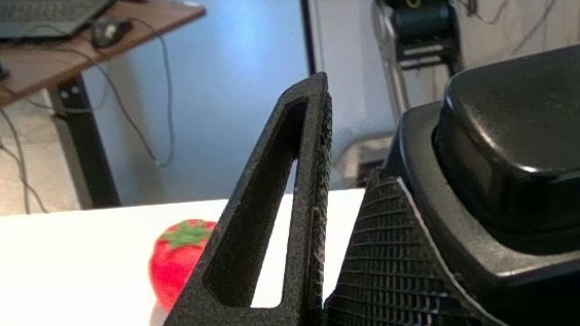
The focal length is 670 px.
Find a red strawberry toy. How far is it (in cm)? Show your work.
Position in the image: (180, 245)
Edge pixels: (155, 292), (194, 219)
Span in pixels = sqrt((194 - 155)^2 + (292 - 219)^2) = 83 px
True span ≈ 6.2 cm
Distance from the camera = focal length * true span / span in pixels = 670 * 6.2 / 83 = 50.0 cm
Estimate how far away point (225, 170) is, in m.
1.99
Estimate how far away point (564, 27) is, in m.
1.68
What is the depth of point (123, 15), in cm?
137.4
